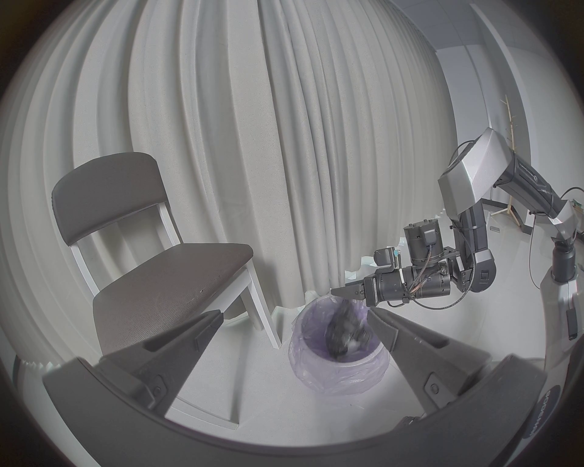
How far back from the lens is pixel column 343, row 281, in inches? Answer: Its depth is about 29.7 inches.
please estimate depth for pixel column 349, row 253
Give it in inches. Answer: It's 32.7 inches away.
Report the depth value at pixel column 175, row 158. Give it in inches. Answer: Roughly 16.3 inches.
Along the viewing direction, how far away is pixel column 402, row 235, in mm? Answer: Roughly 1032 millimetres.
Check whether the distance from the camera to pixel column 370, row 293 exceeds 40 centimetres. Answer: no
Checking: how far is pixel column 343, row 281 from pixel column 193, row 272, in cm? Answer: It's about 67.4 centimetres.
